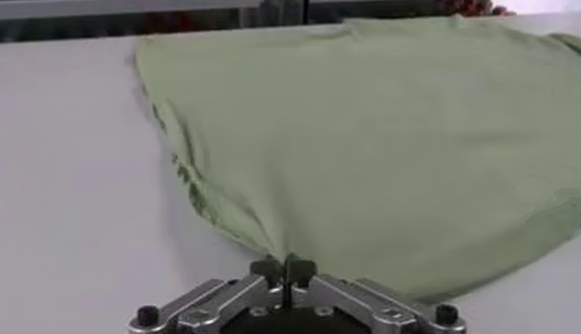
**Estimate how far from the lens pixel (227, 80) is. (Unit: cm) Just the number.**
47.1

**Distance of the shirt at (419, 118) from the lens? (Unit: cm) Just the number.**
42.6

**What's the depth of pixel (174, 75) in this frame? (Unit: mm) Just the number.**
467

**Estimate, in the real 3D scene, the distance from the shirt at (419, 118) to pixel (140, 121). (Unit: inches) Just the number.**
10.0

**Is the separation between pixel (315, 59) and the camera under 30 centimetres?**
No

